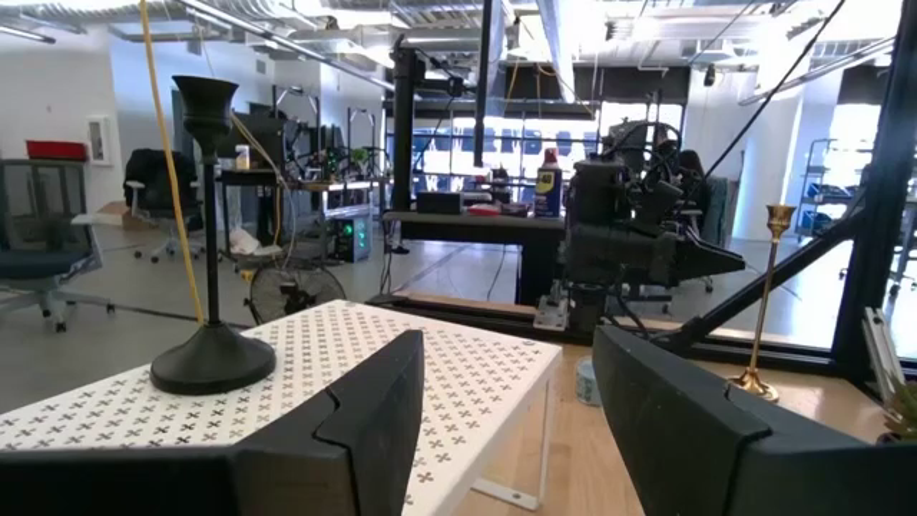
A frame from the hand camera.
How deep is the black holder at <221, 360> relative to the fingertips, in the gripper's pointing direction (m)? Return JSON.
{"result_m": 0.130}

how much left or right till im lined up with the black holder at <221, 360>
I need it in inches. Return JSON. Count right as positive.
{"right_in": -5.8}

